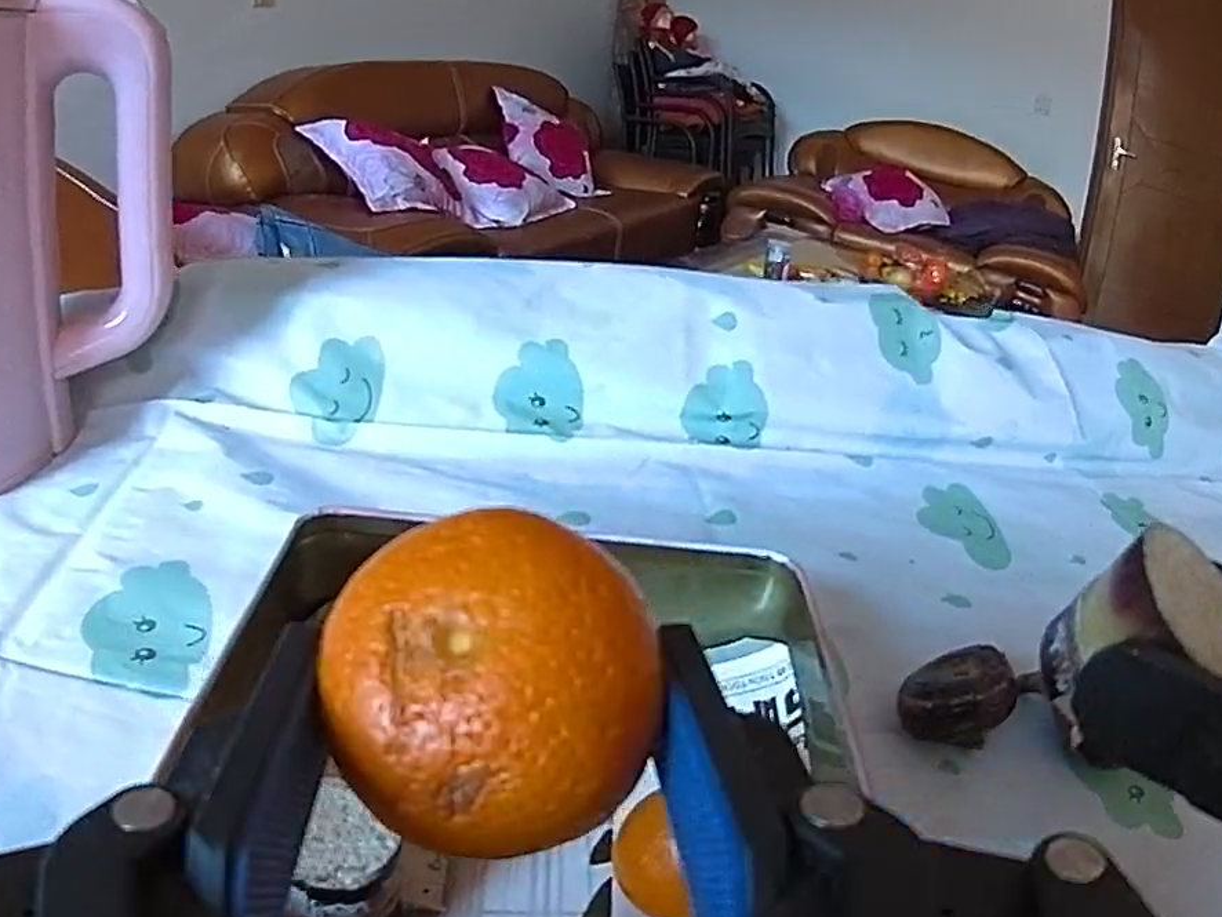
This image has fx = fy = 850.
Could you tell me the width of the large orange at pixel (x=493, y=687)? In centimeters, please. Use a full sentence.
Width-wise, the large orange at pixel (x=493, y=687) comes in at 4.2 cm.
